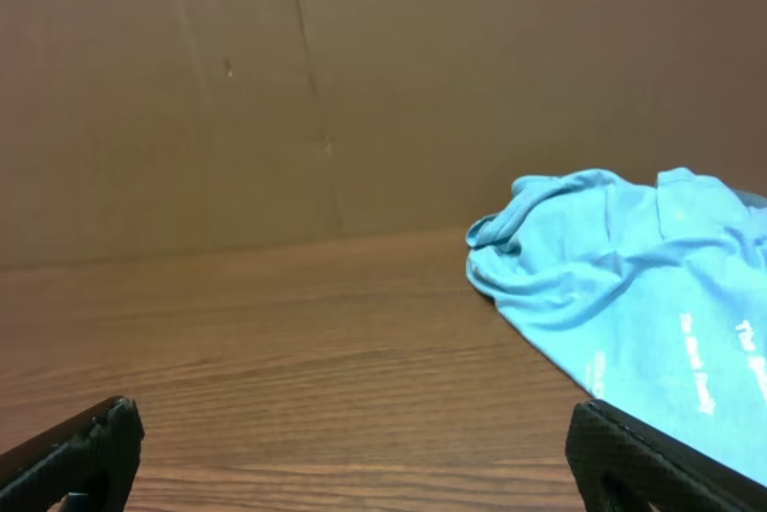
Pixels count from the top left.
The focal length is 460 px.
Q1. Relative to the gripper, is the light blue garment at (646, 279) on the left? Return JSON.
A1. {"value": false}

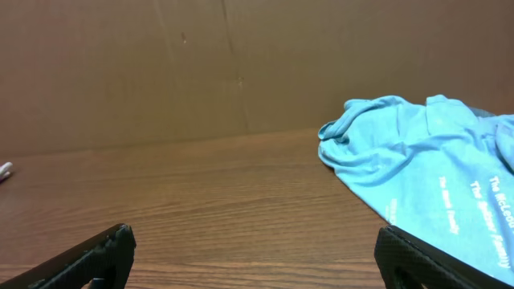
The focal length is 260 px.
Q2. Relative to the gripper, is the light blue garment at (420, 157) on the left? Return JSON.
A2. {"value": false}

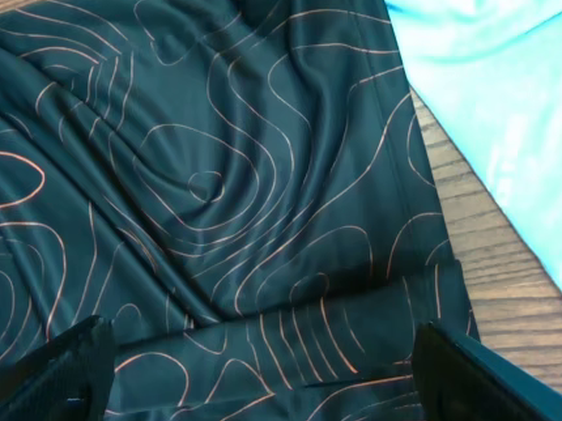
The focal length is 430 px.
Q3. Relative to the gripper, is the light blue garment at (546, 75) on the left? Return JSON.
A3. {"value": false}

